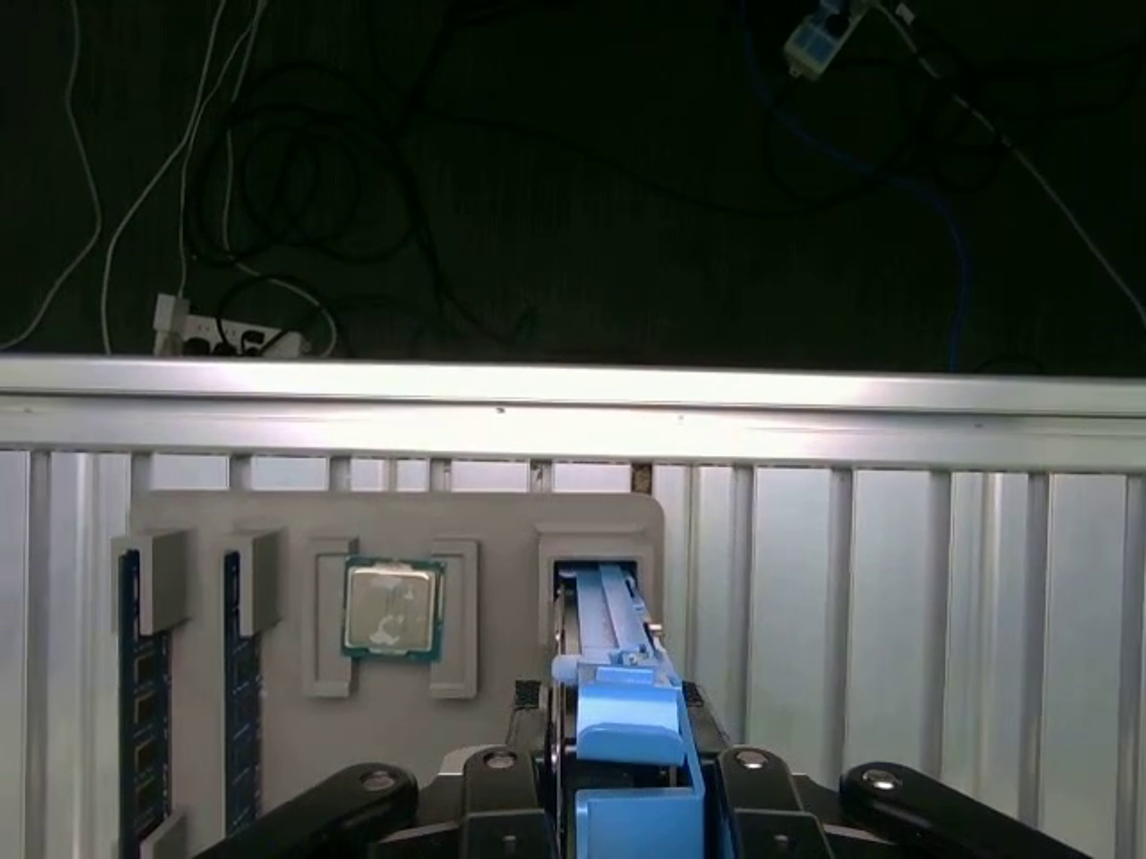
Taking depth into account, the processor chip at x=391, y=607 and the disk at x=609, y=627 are 4 inches apart.
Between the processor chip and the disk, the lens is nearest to the disk.
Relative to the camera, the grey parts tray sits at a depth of 11 inches.
